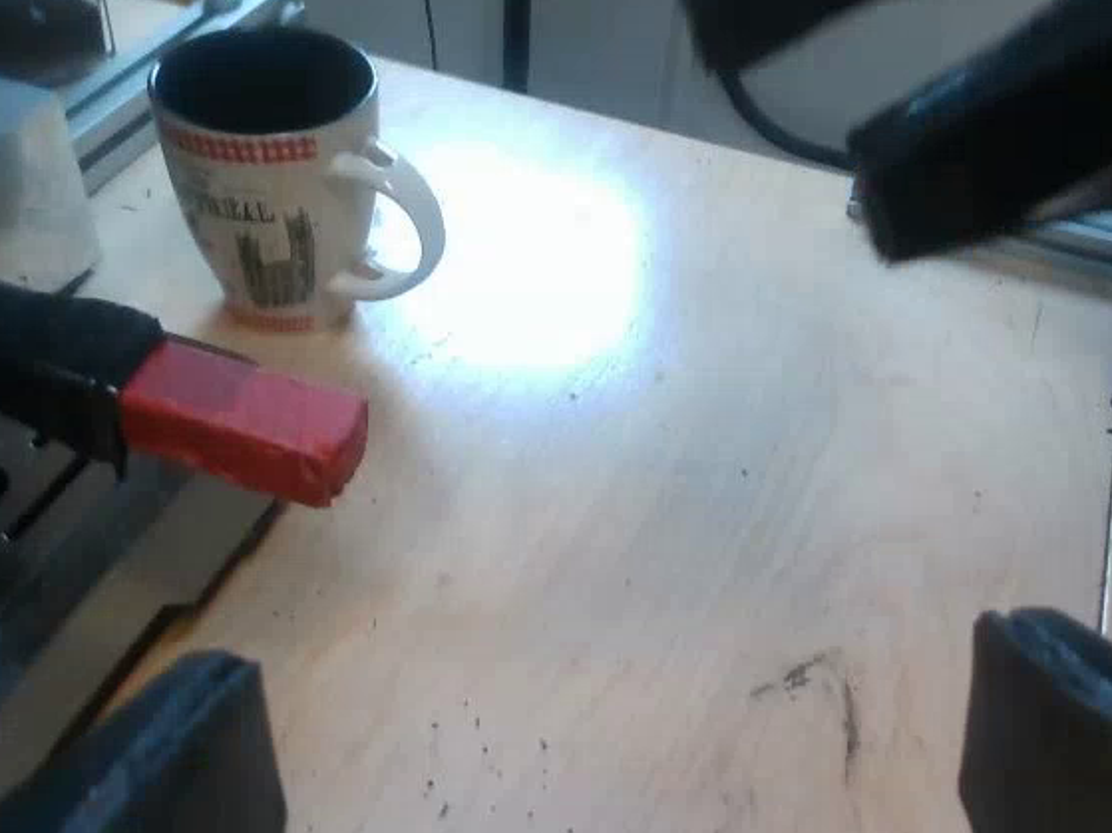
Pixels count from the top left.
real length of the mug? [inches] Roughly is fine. 4 inches
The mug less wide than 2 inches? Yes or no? No
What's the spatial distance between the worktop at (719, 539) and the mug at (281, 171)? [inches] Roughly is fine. 8 inches
